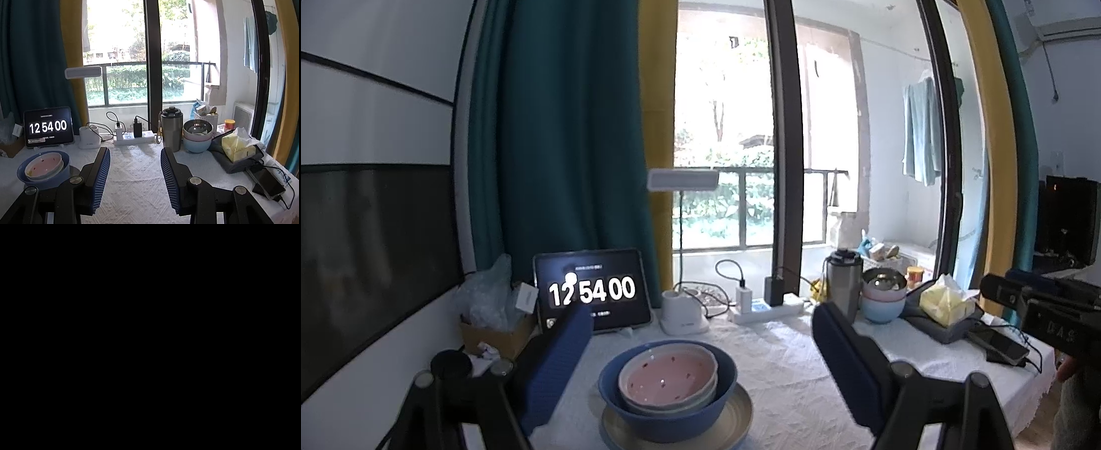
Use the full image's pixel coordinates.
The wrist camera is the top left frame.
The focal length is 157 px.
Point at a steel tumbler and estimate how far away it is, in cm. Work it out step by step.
Position in the image: (171, 129)
Opposite edges: (161, 129), (181, 129)
Apparent span = 181 - 161 = 20 px
Physical span ~ 7.7 cm
Distance from the camera = focal length * physical span / apparent span = 157 * 7.7 / 20 = 60.4 cm
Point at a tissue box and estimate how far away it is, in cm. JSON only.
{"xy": [237, 145], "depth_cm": 43.4}
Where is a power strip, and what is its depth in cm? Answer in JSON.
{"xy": [133, 140], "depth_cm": 67.9}
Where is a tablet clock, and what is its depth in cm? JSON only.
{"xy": [48, 126], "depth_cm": 64.5}
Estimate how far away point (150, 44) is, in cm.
73.6
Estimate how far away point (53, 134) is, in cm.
64.6
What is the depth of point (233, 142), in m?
0.462
